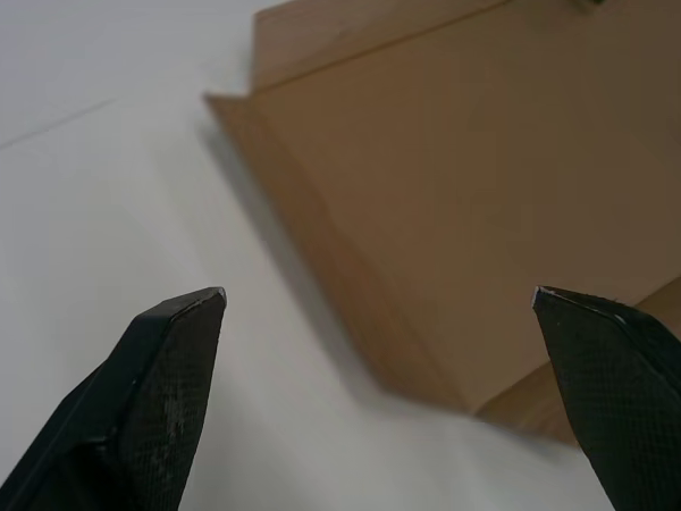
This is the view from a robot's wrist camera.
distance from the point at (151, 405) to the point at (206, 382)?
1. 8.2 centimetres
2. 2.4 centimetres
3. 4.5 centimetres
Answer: 2
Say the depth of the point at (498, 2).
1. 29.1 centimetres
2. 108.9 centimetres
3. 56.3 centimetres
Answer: 1
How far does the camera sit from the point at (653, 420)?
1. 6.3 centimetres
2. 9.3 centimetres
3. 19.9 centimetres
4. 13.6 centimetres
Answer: 1
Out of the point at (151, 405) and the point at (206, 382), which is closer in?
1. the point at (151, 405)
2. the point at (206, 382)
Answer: 1
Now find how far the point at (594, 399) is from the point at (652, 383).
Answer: 1.6 centimetres
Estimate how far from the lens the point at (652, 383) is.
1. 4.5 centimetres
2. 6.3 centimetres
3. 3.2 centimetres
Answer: 2
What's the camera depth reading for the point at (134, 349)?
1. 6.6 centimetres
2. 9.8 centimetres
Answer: 1
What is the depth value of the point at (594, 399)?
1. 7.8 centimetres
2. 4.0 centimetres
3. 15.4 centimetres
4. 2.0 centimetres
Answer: 1
